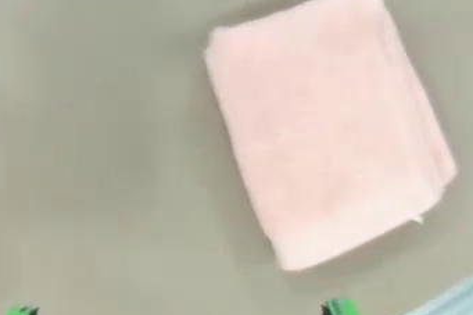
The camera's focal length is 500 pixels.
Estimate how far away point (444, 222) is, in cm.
53.2
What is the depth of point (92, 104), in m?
0.52
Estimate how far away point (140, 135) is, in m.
0.52
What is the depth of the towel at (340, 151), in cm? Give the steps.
True size ≈ 23.8 cm
Edges: (282, 10), (376, 237)
Size in pixels = √((376 − 282)² + (237 − 10)²) = 246 px
Depth = focal length × true size / size in pixels = 500 × 23.8 / 246 = 48.4 cm
